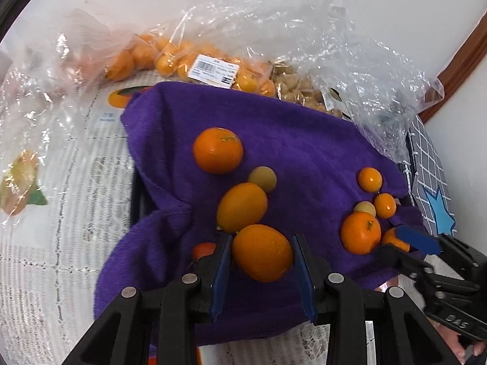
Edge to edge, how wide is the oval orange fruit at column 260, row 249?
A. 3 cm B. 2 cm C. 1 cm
A

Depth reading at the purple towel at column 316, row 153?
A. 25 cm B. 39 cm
A

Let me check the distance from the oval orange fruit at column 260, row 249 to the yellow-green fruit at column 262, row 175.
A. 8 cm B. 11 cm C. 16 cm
A

